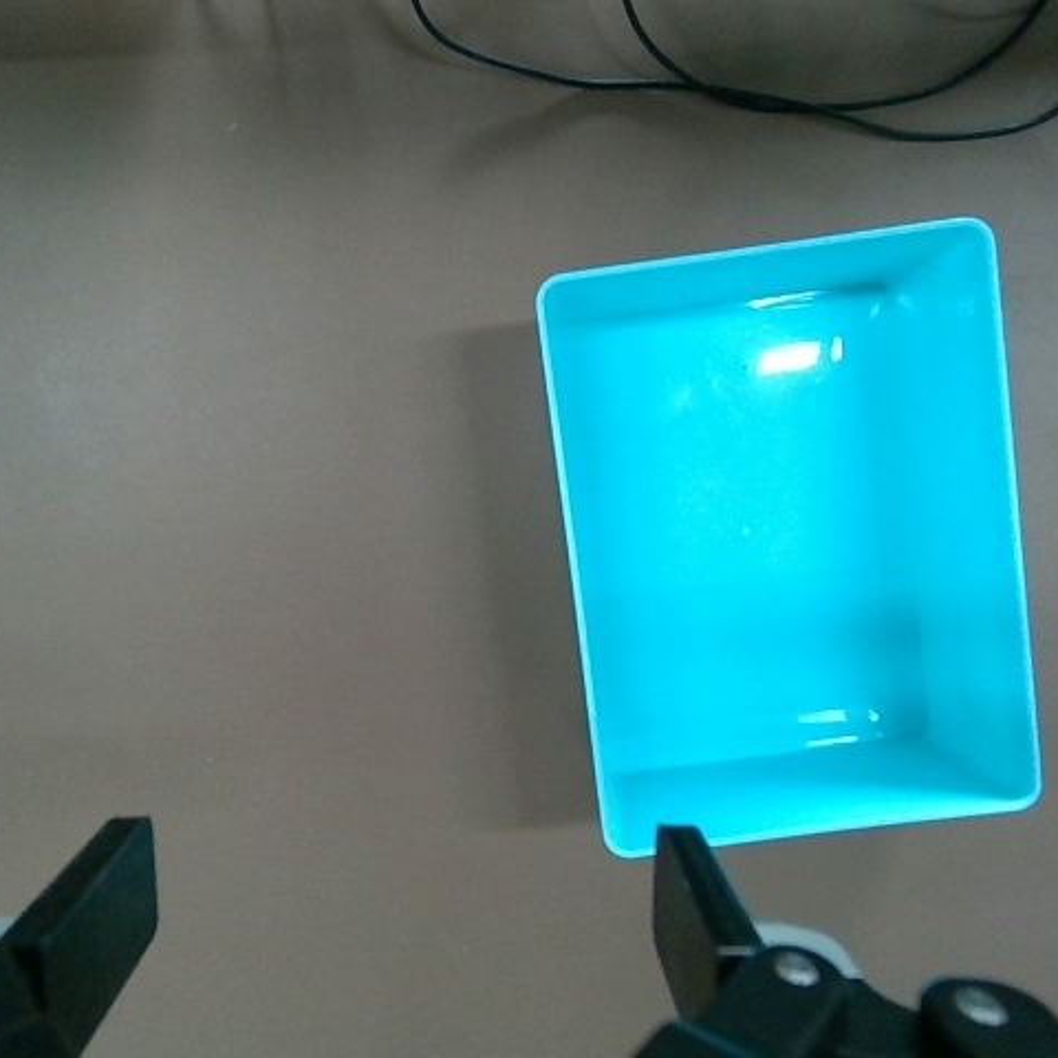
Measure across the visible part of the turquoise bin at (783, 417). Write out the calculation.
Physical span ≈ 25.3 cm
Edge pixels: (571, 566), (1018, 510)
Span in pixels = √((1018 - 571)² + (566 - 510)²) = 450 px
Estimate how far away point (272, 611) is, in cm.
57.0
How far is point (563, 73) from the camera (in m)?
0.542
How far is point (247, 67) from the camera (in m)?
0.547
